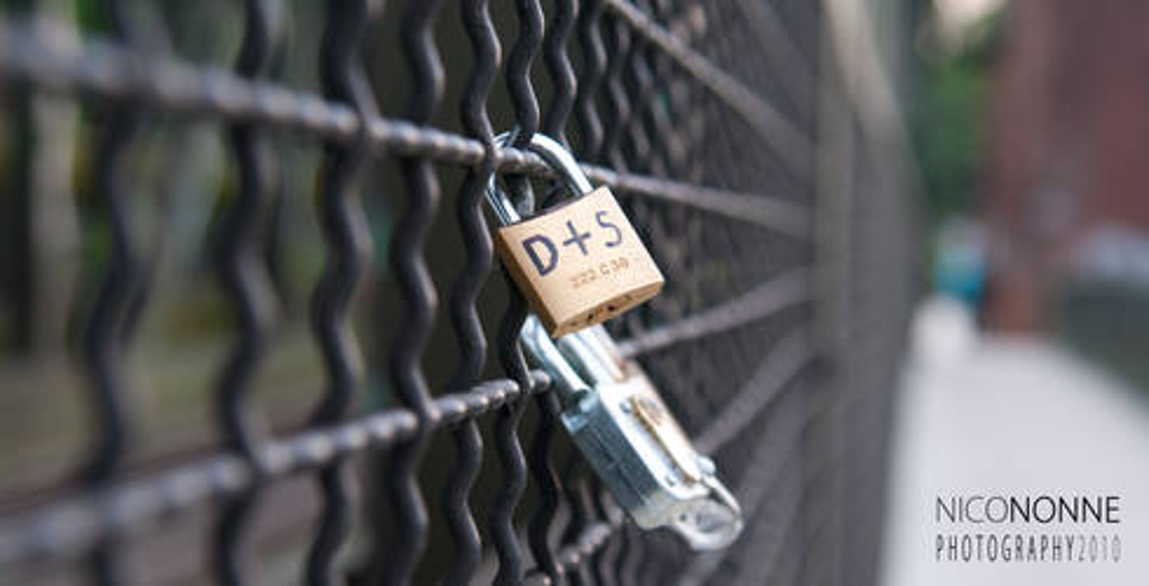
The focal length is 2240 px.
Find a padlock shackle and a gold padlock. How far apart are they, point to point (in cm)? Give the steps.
Padlock shackle: pixel (552, 160), depth ≈ 69.1 cm
Gold padlock: pixel (573, 249), depth ≈ 64.9 cm
Gap in the image plane ≈ 2.9 cm
Depth gap = 69.1 - 64.9 = 4.2 cm
Distance = √(gap in the image plane² + depth gap²) = √(2.9² + 4.2²) = 5.1 cm
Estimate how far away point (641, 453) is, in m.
0.677
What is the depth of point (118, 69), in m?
0.448
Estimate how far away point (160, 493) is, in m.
0.466
